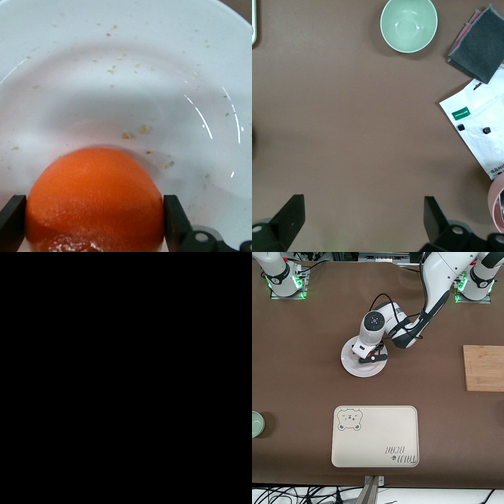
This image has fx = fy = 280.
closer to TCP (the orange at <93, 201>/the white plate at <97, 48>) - The orange.
